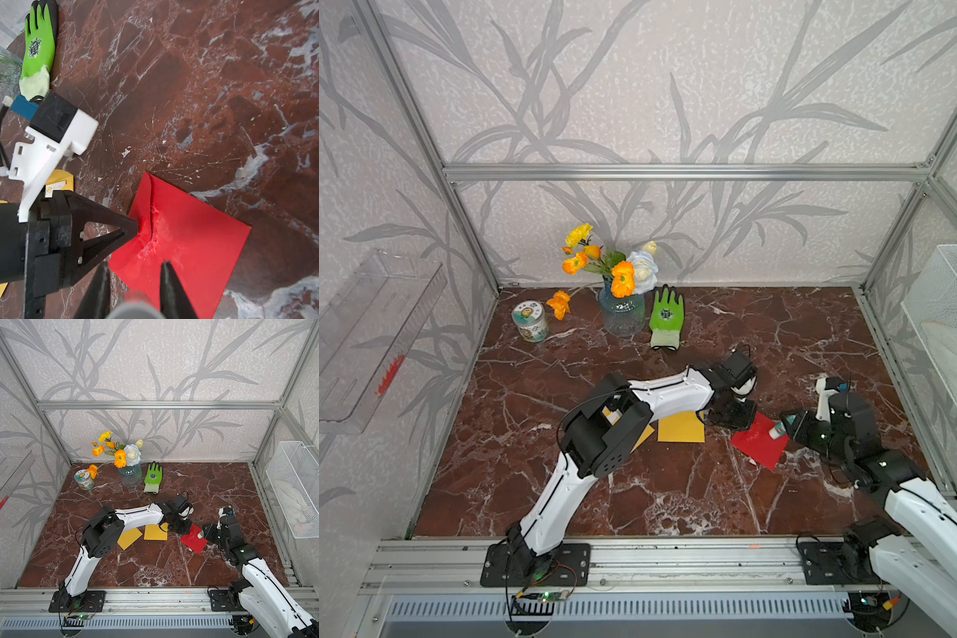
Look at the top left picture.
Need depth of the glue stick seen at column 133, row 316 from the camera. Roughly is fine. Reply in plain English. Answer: Relative to the camera, the glue stick seen at column 133, row 316 sits at a depth of 6 cm.
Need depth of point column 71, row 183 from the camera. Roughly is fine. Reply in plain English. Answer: Relative to the camera, point column 71, row 183 sits at a depth of 28 cm.
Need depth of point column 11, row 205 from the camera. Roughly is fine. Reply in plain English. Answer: Relative to the camera, point column 11, row 205 sits at a depth of 15 cm.
